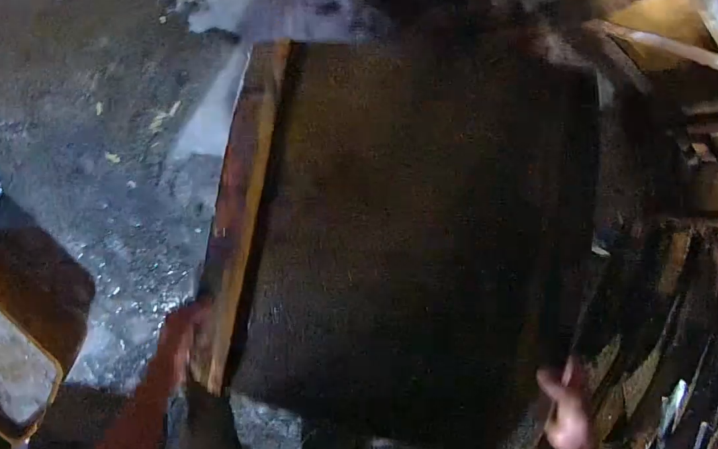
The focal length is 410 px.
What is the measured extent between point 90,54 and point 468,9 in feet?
3.240

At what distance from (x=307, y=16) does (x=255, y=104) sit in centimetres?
61.6

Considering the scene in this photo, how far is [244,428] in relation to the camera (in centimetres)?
106.1

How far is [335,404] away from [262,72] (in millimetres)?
514

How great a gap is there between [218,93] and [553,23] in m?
0.854

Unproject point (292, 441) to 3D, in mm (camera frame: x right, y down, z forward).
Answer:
(-184, 738, 1230)

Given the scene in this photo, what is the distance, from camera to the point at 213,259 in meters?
0.529

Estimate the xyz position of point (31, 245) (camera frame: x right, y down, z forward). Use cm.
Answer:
(-91.6, 9.8, 88.9)

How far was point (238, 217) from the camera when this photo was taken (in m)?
0.523

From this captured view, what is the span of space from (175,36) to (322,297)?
2.745 ft

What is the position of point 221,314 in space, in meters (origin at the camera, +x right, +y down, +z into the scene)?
(-0.176, 0.123, 0.513)

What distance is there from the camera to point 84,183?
0.927 m

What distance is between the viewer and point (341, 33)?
1.031 m

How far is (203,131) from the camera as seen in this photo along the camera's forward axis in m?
1.001

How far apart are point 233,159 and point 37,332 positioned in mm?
927

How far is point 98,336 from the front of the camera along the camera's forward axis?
96.9 cm

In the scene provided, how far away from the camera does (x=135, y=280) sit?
1.004 m

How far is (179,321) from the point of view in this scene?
522 mm
